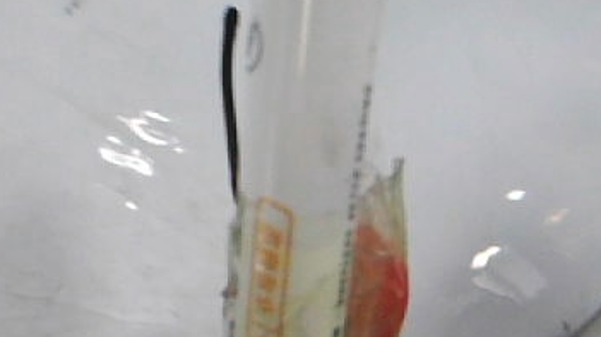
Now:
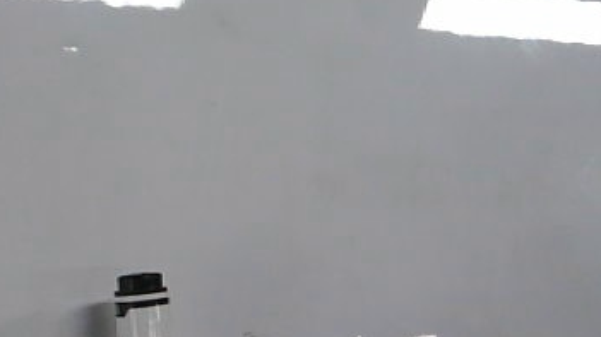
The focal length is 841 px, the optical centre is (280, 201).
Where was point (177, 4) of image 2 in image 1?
out of view
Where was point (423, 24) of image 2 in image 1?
out of view
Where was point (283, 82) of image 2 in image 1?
out of view
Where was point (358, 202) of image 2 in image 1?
out of view
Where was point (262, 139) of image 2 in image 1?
out of view
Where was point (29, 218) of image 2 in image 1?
out of view
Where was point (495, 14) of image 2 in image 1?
out of view
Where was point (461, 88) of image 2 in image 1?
out of view
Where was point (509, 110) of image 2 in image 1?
out of view
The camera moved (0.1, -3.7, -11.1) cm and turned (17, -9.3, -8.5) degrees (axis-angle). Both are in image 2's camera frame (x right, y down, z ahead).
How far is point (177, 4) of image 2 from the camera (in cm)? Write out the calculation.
Same point in image 1: out of view, so can't triangulate
Depth by eye ≈ 28.4 cm
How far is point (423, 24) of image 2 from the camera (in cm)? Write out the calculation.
Same point in image 1: out of view, so can't triangulate
Depth by eye ≈ 34.6 cm
